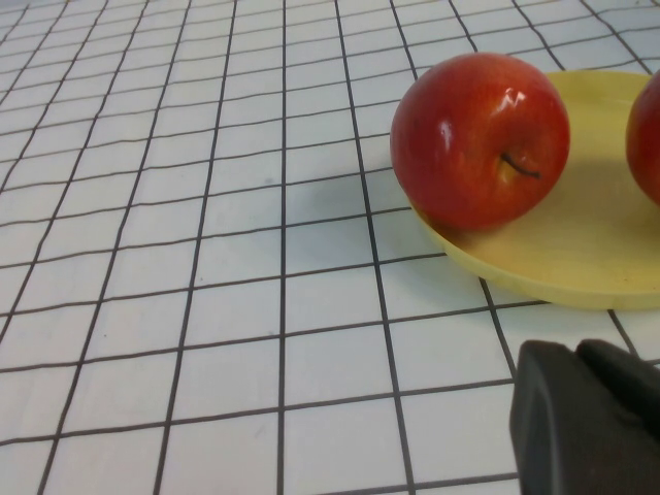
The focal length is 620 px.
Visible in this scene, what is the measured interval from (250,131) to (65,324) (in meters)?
0.185

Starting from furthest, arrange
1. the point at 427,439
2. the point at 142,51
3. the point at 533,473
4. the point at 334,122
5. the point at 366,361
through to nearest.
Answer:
1. the point at 142,51
2. the point at 334,122
3. the point at 366,361
4. the point at 427,439
5. the point at 533,473

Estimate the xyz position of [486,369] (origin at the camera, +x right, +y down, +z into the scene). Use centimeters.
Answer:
(6.6, 4.5, 26.0)

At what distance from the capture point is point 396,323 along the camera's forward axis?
28.5 centimetres

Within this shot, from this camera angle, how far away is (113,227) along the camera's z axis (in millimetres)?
372

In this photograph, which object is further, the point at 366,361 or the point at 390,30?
the point at 390,30

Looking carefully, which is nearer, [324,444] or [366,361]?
[324,444]

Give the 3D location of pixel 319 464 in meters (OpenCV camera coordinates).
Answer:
(-0.003, 0.078, 0.239)

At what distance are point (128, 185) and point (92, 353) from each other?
0.463 feet

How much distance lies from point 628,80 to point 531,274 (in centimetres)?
16.0

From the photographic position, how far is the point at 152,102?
48.7cm

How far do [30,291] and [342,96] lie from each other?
24.5cm

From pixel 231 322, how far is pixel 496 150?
145mm

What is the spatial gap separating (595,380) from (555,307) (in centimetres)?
19.2

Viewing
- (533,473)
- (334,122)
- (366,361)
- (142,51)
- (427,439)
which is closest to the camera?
(533,473)

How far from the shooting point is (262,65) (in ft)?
1.663

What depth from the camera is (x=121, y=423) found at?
0.877 ft

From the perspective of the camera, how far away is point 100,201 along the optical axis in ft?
1.296

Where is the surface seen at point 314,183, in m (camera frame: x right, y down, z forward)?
(-0.008, -0.047, 0.376)

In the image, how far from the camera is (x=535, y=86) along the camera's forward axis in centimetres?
27.1

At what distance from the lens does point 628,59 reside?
427 millimetres

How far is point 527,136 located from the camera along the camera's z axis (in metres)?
0.271

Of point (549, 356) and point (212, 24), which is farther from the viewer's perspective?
point (212, 24)
